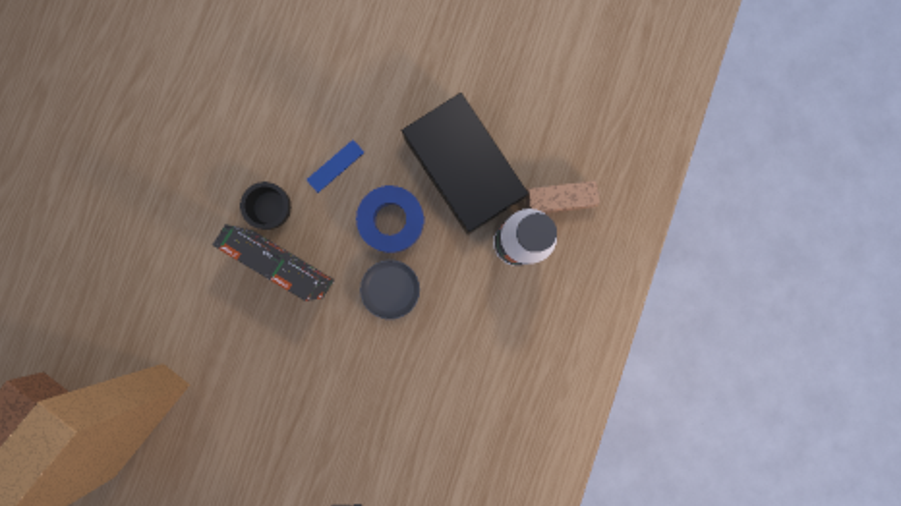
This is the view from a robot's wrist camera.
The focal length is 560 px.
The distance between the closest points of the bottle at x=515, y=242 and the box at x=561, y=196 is 7 mm.
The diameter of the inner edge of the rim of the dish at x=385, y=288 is 56 mm.
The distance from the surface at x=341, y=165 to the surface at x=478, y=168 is 140 mm.
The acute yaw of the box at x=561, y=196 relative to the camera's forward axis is 78°.
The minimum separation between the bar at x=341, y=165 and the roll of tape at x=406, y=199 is 37 mm.
